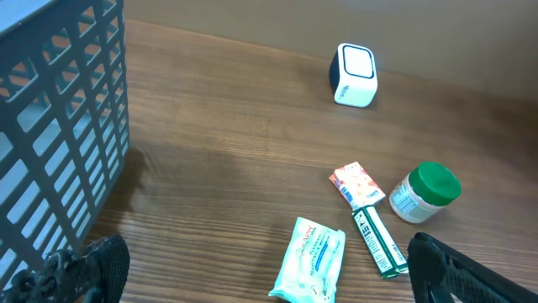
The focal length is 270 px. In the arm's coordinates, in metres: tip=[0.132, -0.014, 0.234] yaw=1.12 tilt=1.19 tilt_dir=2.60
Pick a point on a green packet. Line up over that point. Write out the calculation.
Green packet: at (391, 263)
Spot straight below the gripper: below the image
Error right in the image ≈ 0.214 m
Error up in the image ≈ 0.087 m
Image right, in the arm's axes = (cos(yaw), sin(yaw)) = (cos(1.12), sin(1.12)) = (0.436, 0.900)
Image up, in the arm's axes = (-sin(yaw), cos(yaw)) = (-0.900, 0.436)
Move = error right × image right + error up × image up = 0.214 × (0.436, 0.900) + 0.087 × (-0.900, 0.436) = (0.015, 0.231) m
Goal = tip + move = (0.132, -0.014) + (0.015, 0.231) = (0.147, 0.217) m
Length of the move = √(0.015² + 0.231²) = 0.231 m
Lined up before the move (within 0.02 m)? 0.231 ≥ 0.02, so no
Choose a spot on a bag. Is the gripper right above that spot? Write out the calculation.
Bag: at (305, 284)
Spot straight below the gripper: below the image
Error right in the image ≈ 0.092 m
Error up in the image ≈ 0.052 m
Image right, in the arm's axes = (cos(yaw), sin(yaw)) = (cos(1.12), sin(1.12)) = (0.436, 0.900)
Image up, in the arm's axes = (-sin(yaw), cos(yaw)) = (-0.900, 0.436)
Move = error right × image right + error up × image up = 0.092 × (0.436, 0.900) + 0.052 × (-0.900, 0.436) = (-0.007, 0.105) m
Goal = tip + move = (0.132, -0.014) + (-0.007, 0.105) = (0.125, 0.091) m
Length of the move = √((-0.007)² + 0.105²) = 0.105 m
Lined up (within 0.02 m)? 0.105 ≥ 0.02, so no
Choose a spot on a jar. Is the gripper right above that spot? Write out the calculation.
Jar: at (429, 188)
Spot straight below the gripper: below the image
Error right in the image ≈ 0.263 m
Error up in the image ≈ 0.172 m
Image right, in the arm's axes = (cos(yaw), sin(yaw)) = (cos(1.12), sin(1.12)) = (0.436, 0.900)
Image up, in the arm's axes = (-sin(yaw), cos(yaw)) = (-0.900, 0.436)
Move = error right × image right + error up × image up = 0.263 × (0.436, 0.900) + 0.172 × (-0.900, 0.436) = (-0.040, 0.312) m
Goal = tip + move = (0.132, -0.014) + (-0.040, 0.312) = (0.092, 0.298) m
Length of the move = √((-0.040)² + 0.312²) = 0.315 m
Lined up (within 0.02 m)? 0.315 ≥ 0.02, so no
